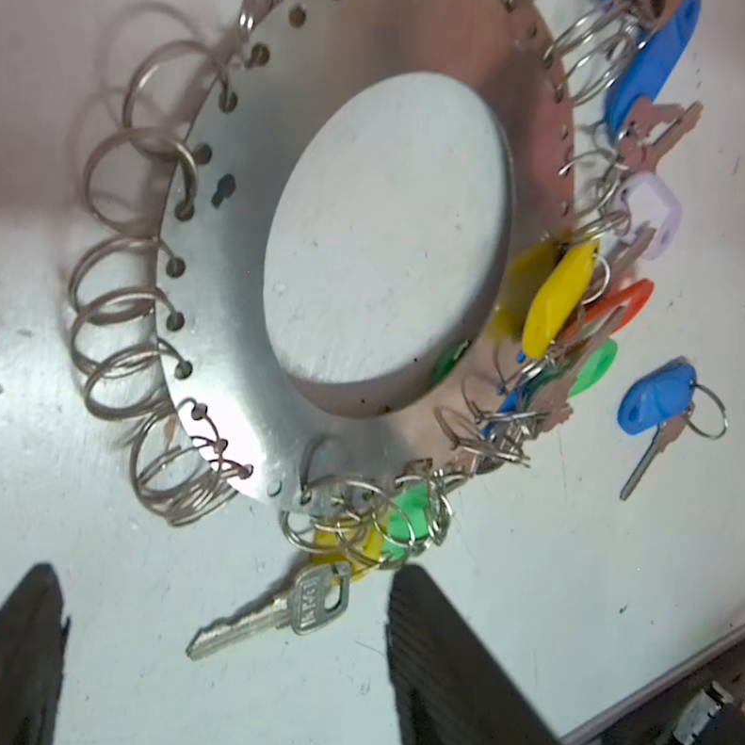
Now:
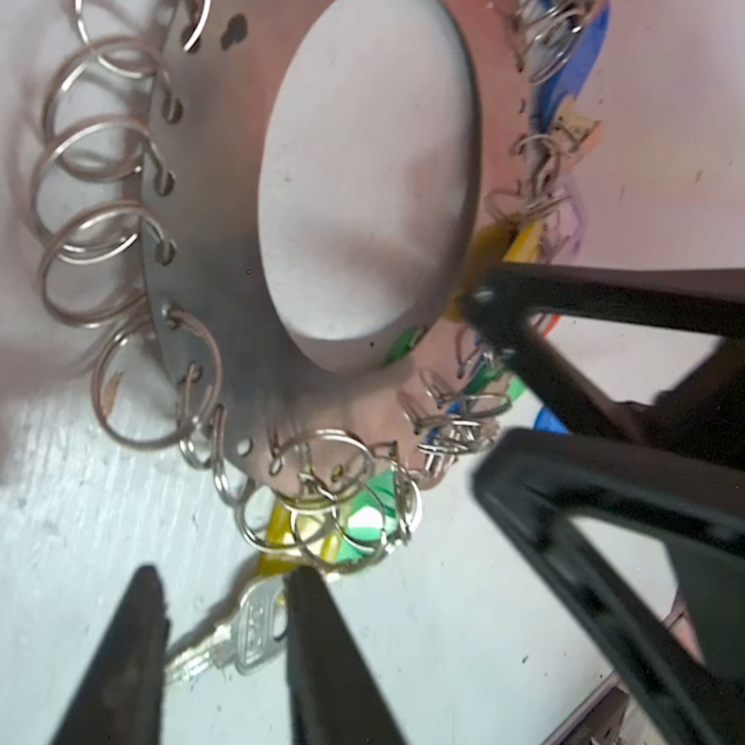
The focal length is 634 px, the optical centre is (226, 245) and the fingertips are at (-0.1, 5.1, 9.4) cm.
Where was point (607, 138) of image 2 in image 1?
[709, 117]
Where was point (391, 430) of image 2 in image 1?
[427, 447]
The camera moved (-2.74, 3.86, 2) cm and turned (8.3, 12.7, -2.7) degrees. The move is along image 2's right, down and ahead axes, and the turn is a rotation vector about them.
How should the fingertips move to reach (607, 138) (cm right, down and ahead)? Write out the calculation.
Same point in image 1: (709, 117)
Lens distortion: small
With the camera's turn undone = (709, 117) rotated by (-8.3, -12.7, 2.7) degrees = (514, 237)
Disparity in y = 237 - 138 = 99 px
Pixels from centre = 237 - 245 = -8 px
Depth = (focal length · move down - pixels from centre · move ahead) / disparity = (634 · 3.86 - (-8) · 2) / 99 = (2447.24 - (-16)) / 99 = 2463.24 / 99 = 24.9 cm
Right of the camera ≈ 15.0 cm
Down from the camera ≈ -3.9 cm
From the fingertips = (right, down, depth) - fingertips = (15.0, -3.9, 24.9) - (-0.1, 5.1, 9.4) = (15.1, -9.0, 15.5) cm
Between the fingers? no
